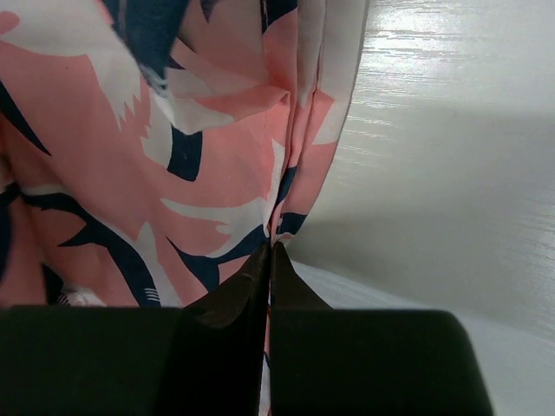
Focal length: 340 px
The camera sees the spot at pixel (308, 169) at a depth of 12 cm.
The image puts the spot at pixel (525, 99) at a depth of 8 cm.
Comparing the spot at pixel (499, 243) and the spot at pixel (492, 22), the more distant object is the spot at pixel (499, 243).
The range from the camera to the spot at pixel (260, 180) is 13 cm.
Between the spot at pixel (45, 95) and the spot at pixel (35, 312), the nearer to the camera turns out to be the spot at pixel (35, 312).
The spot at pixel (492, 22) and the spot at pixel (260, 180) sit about 8 cm from each other.
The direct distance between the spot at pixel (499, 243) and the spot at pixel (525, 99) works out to 4 cm.
